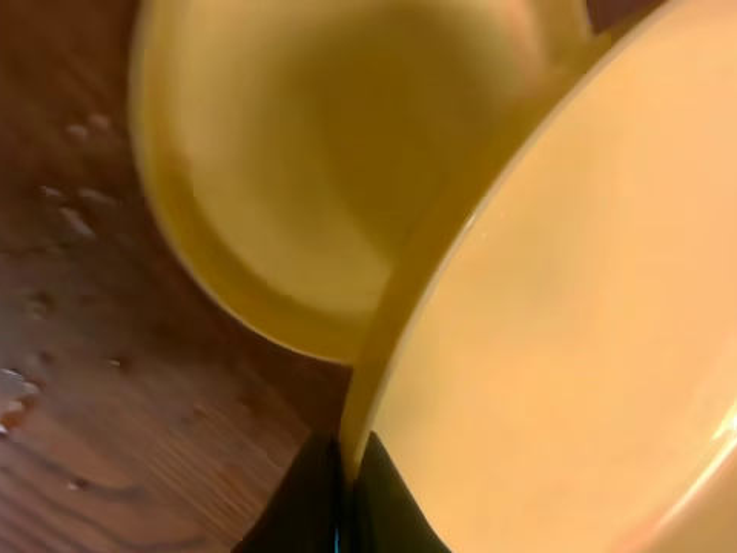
**Question:** Estimate the camera's range to the stacked plate at (310, 154). Answer in a sentence.
**Answer:** The range from the camera to the stacked plate at (310, 154) is 189 millimeters.

**Question:** Give an estimate of the distance between the surface at (674, 246) and the surface at (143, 223). Answer in a sentence.
**Answer:** distance from the surface at (674, 246) to the surface at (143, 223) is roughly 165 millimeters

**Question:** Estimate depth: the surface at (353, 241). Answer in a sentence.
**Answer:** In this image, the depth of the surface at (353, 241) is roughly 204 millimeters.

**Question:** Using depth, how far is the stacked plate at (310, 154) from the surface at (355, 476)? Answer in a sentence.
**Answer:** The vector from the stacked plate at (310, 154) to the surface at (355, 476) has a length of 138 millimeters.

**Question:** Give me the depth of the surface at (470, 476). Answer in a sentence.
**Answer:** The surface at (470, 476) appears at a camera distance of 121 millimeters.

